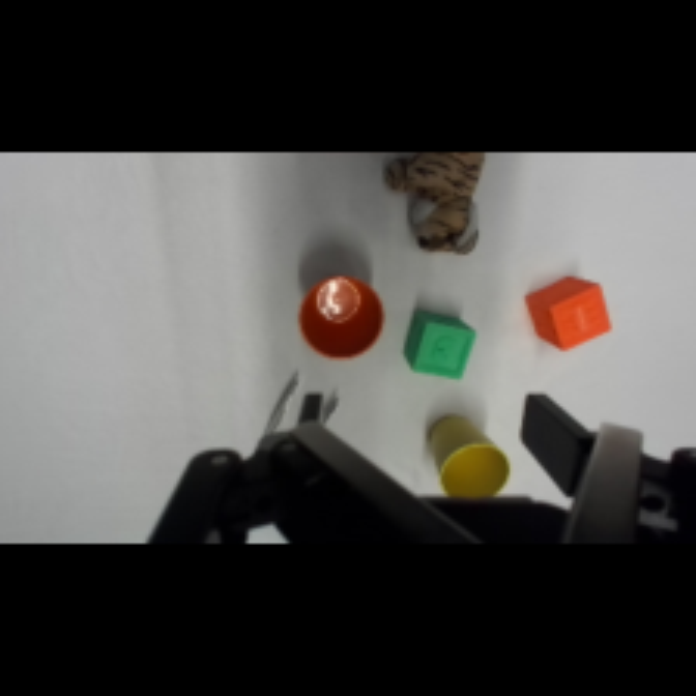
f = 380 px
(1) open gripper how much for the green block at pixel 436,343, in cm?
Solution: Maybe 6.6 cm.
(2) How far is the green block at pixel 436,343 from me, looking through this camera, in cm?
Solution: Roughly 39.6 cm.
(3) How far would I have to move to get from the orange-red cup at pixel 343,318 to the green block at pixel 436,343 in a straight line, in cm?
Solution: Around 10.6 cm.
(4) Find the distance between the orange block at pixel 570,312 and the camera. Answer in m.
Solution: Close to 0.393 m.
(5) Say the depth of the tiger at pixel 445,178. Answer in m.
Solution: Its depth is about 0.343 m.
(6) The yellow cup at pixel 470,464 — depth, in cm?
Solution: Close to 47.1 cm.
